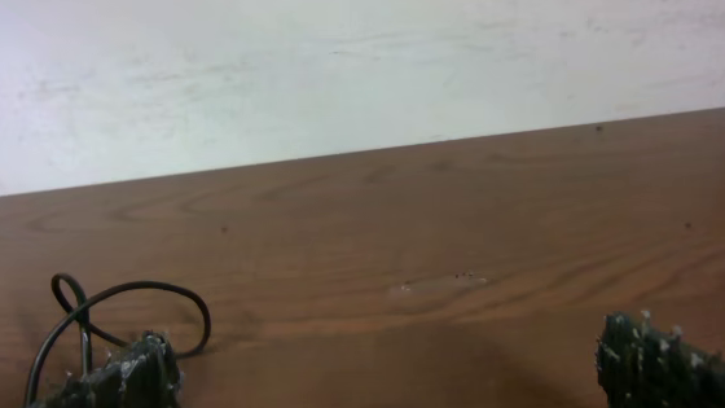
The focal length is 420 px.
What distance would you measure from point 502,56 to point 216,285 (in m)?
0.448

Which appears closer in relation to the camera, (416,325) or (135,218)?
(416,325)

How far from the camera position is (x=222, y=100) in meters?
0.573

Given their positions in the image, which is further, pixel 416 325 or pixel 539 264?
pixel 539 264

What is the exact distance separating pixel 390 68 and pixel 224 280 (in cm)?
34.0

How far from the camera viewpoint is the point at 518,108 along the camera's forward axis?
586 millimetres

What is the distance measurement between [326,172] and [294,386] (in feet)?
1.095

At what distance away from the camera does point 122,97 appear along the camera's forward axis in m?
0.570

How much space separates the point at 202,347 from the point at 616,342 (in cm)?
31.5

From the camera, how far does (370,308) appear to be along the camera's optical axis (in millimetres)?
342

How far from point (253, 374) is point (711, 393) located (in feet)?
0.953

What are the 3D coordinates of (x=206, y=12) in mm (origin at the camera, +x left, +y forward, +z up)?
(190, 520, 234)

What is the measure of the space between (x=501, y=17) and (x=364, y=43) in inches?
6.95

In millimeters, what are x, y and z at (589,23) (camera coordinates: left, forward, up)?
(-293, 532, 232)

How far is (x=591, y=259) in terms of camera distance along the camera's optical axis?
357 millimetres

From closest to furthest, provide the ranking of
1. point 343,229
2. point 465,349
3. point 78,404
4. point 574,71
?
1. point 78,404
2. point 465,349
3. point 343,229
4. point 574,71

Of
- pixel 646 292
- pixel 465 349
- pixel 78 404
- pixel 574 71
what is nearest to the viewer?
pixel 78 404

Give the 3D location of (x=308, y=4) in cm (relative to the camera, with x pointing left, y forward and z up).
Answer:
(6.5, 51.7, 24.3)

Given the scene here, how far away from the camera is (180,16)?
1.711 ft

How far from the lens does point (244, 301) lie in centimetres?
37.2

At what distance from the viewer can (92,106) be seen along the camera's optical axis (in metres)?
0.575

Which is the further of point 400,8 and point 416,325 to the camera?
point 400,8

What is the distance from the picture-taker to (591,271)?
1.131 feet
